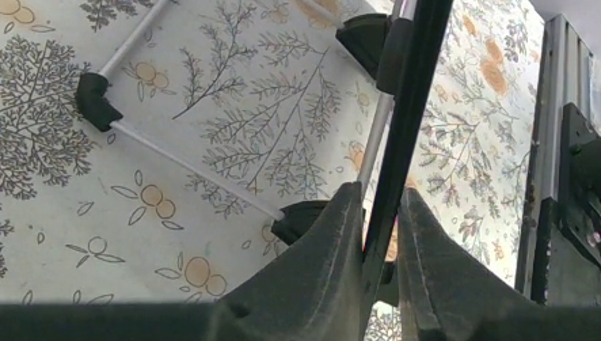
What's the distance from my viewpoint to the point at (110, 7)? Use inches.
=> 11.0 inches
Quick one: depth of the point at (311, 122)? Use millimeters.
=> 334 millimeters
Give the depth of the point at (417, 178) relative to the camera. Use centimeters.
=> 37.7 centimeters
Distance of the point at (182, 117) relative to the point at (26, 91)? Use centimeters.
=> 6.5 centimeters
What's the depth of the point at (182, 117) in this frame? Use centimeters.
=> 27.9 centimeters
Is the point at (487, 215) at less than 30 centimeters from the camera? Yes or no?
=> no
